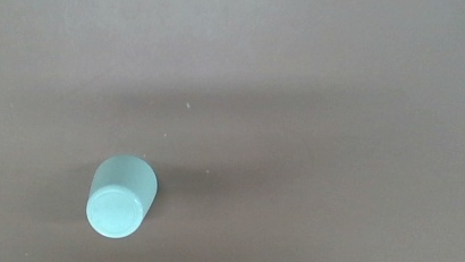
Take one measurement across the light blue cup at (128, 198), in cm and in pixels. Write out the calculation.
Physical span ≈ 6.4 cm
Endpoints: (90, 186), (150, 206)
Span in pixels = √((150 − 90)² + (206 − 186)²) = 63 px
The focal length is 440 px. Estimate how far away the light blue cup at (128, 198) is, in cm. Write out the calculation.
Distance from the camera = focal length × physical span / span in pixels = 440 × 6.4 / 63 = 44.7 cm
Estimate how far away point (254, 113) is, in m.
0.494
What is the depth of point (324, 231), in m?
0.526
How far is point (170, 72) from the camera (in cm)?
48.4
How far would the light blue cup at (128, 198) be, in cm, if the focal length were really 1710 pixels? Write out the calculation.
Distance from the camera = focal length × physical span / span in pixels = 1710 × 6.4 / 63 = 173.7 cm
